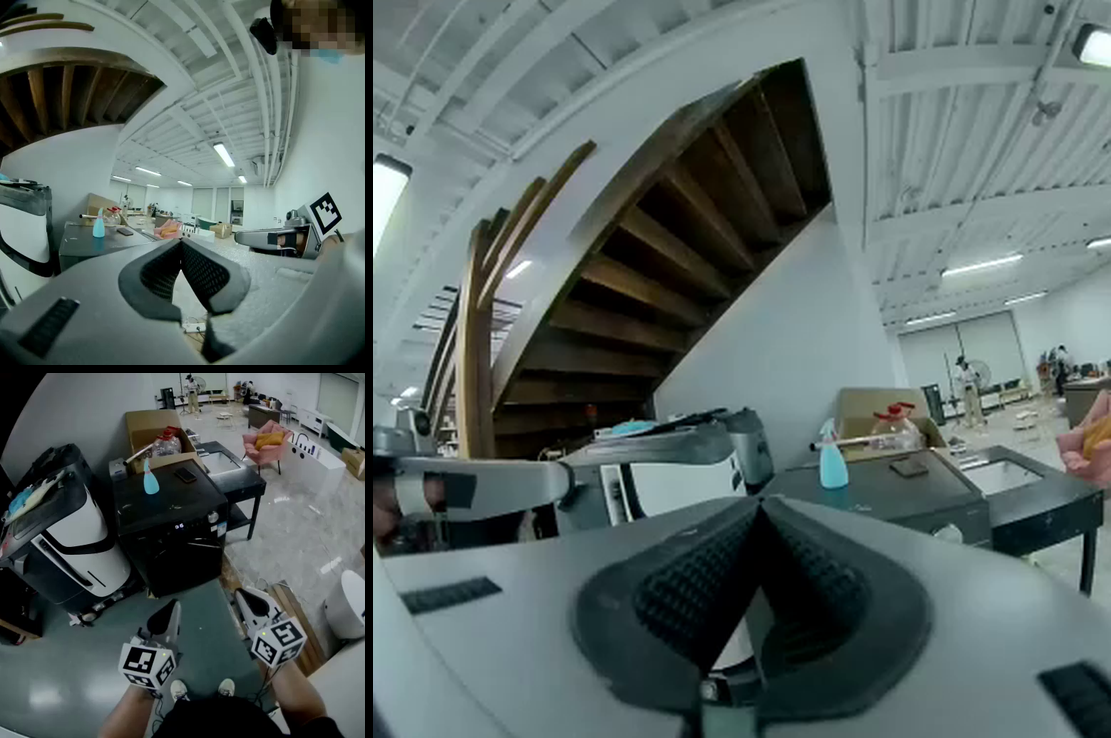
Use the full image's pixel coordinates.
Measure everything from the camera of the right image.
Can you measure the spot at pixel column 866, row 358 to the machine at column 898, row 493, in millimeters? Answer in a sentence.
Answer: The Euclidean distance from the spot at pixel column 866, row 358 to the machine at column 898, row 493 measures 1573 mm.
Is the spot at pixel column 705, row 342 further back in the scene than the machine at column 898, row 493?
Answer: yep
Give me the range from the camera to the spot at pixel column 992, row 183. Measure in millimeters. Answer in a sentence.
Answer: The distance from the camera to the spot at pixel column 992, row 183 is 1891 mm.
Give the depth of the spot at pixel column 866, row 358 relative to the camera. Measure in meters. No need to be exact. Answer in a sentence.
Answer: The spot at pixel column 866, row 358 lies at roughly 2.08 m from the camera.
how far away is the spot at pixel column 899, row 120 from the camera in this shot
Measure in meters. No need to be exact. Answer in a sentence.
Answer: The range from the camera to the spot at pixel column 899, row 120 is 1.35 m.
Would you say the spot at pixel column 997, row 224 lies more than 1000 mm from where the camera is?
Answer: yep
